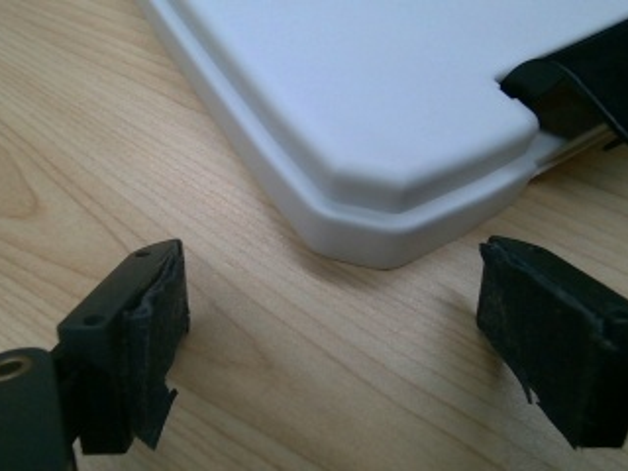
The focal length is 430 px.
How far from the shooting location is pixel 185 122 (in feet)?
0.447

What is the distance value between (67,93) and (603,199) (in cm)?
17.3

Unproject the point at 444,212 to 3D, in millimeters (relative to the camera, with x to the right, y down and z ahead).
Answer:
(30, -5, 100)

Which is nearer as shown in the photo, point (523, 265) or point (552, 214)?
point (523, 265)

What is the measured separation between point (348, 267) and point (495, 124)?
4.9cm

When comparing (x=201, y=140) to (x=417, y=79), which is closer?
(x=417, y=79)

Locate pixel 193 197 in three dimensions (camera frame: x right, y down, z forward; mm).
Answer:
(-35, -11, 122)

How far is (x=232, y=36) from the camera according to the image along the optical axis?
0.115m

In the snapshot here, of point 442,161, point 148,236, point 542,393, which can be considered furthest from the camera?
point 148,236

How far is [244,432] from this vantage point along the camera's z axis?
3.61 inches

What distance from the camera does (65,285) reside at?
0.351 feet

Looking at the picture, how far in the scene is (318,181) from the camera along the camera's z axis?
0.099 m

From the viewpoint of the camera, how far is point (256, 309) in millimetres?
106

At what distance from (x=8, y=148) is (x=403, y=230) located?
0.122 m

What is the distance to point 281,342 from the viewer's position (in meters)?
0.102

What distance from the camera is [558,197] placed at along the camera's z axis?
12.7 cm

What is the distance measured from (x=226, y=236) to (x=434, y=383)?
0.210 ft
